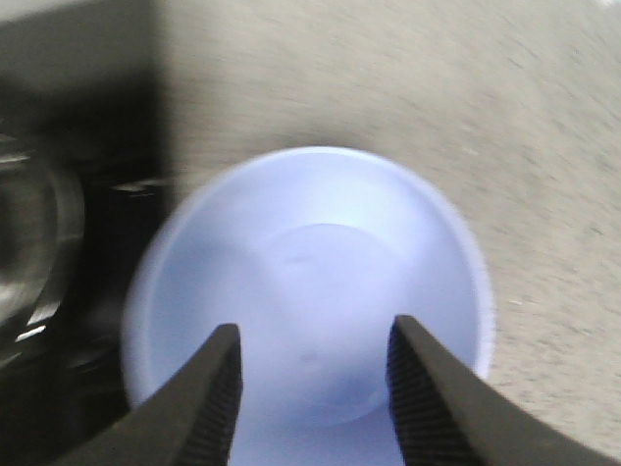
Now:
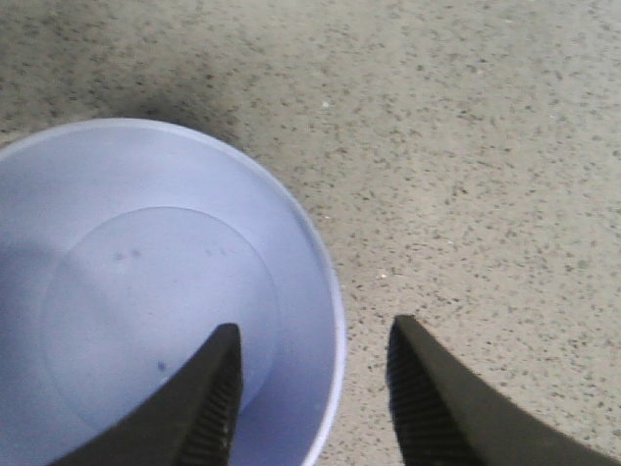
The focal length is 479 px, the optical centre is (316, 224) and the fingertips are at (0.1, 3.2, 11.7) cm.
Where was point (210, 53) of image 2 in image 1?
[375, 109]
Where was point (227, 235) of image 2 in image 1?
[382, 251]
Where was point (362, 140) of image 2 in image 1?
[502, 182]
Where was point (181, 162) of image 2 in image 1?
[356, 185]
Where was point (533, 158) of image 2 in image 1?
out of view
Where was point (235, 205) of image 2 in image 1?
[395, 224]
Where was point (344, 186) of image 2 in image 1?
[484, 220]
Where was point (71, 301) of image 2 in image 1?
[247, 292]
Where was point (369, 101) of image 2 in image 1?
[510, 150]
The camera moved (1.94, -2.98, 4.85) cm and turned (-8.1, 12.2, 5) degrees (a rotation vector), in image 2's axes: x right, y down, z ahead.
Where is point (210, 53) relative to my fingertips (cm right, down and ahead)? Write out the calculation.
Same point in image 1: (375, 109)
Lens distortion: small
With the camera's turn undone = (375, 109) rotated by (8.1, -12.2, -5) degrees = (259, 34)
Disparity in x = 259 - 210 = 49 px
Pixels from centre = 259 - 316 = -57 px
Depth = (focal length × move right - pixels from centre × move ahead) / disparity = (479 × 1.94 - (-57) × 4.85) / 49 = (929.26 - (-276.45)) / 49 = 1205.71 / 49 = 24.6 cm
Right of the camera = (x - centre x) × depth / focal length = (210 - 316) × 24.6 / 479 = -5.4 cm
Down from the camera = (y - centre y) × depth / focal length = (53 - 224) × 24.6 / 479 = -8.8 cm
From the fingertips = (right, down, depth) - fingertips = (-5.4, -8.8, 24.6) - (0.1, 3.2, 11.7) = (-5.5, -12.0, 12.9) cm
Would the fingertips close on that exact spot? no
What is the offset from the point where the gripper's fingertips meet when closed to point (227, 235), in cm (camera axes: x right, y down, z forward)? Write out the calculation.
Same point in image 1: (382, 251)
Lens distortion: small
With the camera's turn undone = (382, 251) rotated by (8.1, -12.2, -5) degrees = (279, 182)
Disparity in y = 182 - 235 = -53 px
Pixels from centre = 182 - 224 = -42 px
Depth = (focal length × move down - pixels from centre × move ahead) / disparity = (479 × (-2.98) - (-42) × 4.85) / (-53) = (-1427.42 - (-203.7)) / (-53) = -1223.72 / (-53) = 23.1 cm
Right of the camera = (x - centre x) × depth / focal length = (227 - 316) × 23.1 / 479 = -4.3 cm
Down from the camera = (y - centre y) × depth / focal length = (235 - 224) × 23.1 / 479 = 0.5 cm
From the fingertips = (right, down, depth) - fingertips = (-4.3, 0.5, 23.1) - (0.1, 3.2, 11.7) = (-4.4, -2.7, 11.4) cm
Would the fingertips close on that exact spot? no
